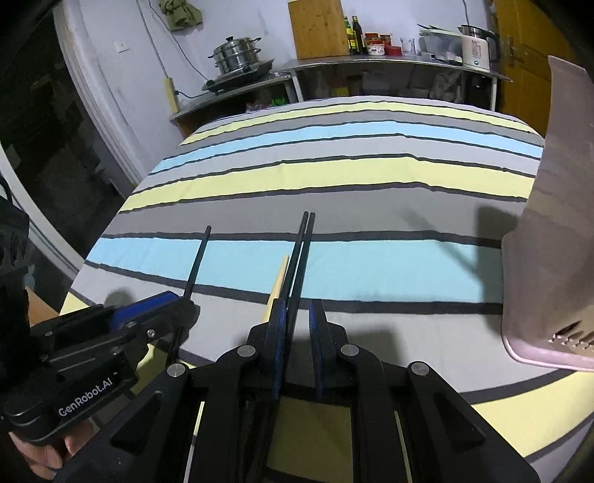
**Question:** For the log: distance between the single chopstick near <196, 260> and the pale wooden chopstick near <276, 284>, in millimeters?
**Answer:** 80 millimetres

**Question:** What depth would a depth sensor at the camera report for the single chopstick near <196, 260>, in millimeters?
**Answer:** 179 millimetres

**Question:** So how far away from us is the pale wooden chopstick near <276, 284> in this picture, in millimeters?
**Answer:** 144 millimetres

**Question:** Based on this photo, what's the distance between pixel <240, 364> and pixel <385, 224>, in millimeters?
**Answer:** 129 millimetres

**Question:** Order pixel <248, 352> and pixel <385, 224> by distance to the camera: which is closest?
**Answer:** pixel <248, 352>

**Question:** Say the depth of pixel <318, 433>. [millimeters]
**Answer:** 84 millimetres

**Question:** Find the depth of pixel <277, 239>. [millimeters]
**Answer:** 169 millimetres

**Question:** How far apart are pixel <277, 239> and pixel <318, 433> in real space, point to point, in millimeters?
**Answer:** 131 millimetres

